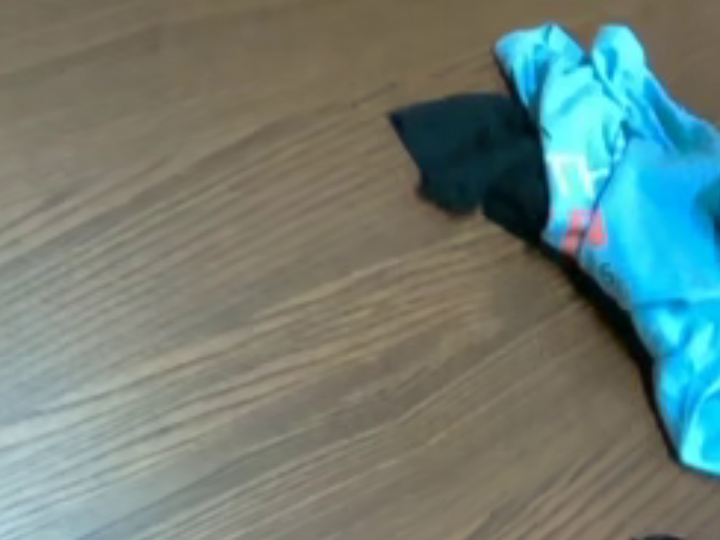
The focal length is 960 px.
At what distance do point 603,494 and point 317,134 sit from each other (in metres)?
0.290

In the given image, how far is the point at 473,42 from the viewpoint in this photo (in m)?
0.770

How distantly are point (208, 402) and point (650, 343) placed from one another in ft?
0.960

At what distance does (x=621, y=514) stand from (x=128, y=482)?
30.3 centimetres

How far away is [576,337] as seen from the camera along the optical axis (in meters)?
0.676

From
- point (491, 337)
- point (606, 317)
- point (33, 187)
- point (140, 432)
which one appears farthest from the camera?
point (606, 317)

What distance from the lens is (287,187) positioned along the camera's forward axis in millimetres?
637

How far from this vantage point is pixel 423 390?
1.997 ft

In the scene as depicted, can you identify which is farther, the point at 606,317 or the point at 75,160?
the point at 606,317

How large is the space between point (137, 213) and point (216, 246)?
0.054 meters

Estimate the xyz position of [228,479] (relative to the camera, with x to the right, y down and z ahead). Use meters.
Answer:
(-0.074, 0.116, 0.531)

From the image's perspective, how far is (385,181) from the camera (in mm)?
671

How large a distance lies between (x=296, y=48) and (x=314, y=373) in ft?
0.819

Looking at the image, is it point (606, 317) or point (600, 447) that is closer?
point (600, 447)

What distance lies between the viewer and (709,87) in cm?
85.3

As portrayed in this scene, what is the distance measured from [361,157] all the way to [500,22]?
0.202 m

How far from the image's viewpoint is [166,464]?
520 mm

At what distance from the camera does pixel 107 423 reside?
0.516 m

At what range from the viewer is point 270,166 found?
2.097ft

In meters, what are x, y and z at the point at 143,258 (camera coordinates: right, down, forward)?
(-0.132, -0.007, 0.570)

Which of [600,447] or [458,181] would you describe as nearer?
[600,447]

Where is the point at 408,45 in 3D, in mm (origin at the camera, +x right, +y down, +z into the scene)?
(34, -170, 741)

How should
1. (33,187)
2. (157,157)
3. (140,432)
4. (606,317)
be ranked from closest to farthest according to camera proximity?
(140,432)
(33,187)
(157,157)
(606,317)
